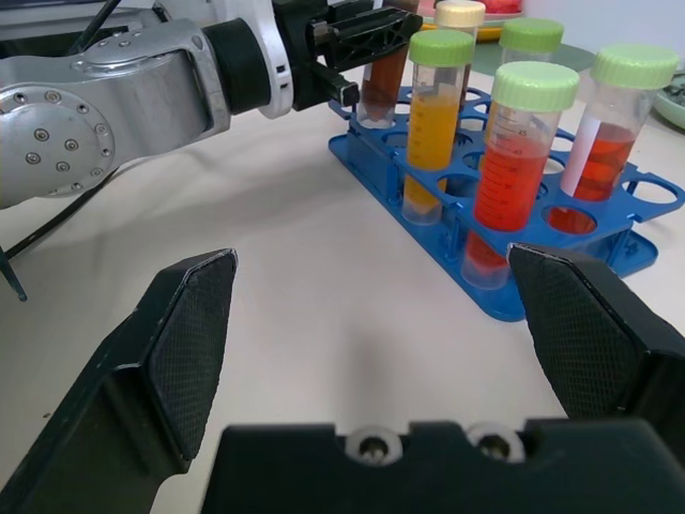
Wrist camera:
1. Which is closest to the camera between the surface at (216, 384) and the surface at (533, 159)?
the surface at (216, 384)
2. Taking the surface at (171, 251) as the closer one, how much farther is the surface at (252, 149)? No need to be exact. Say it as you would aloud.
eleven centimetres
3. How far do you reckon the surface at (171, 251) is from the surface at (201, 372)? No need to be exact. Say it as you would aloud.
twenty centimetres
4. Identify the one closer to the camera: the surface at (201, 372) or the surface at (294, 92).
the surface at (201, 372)
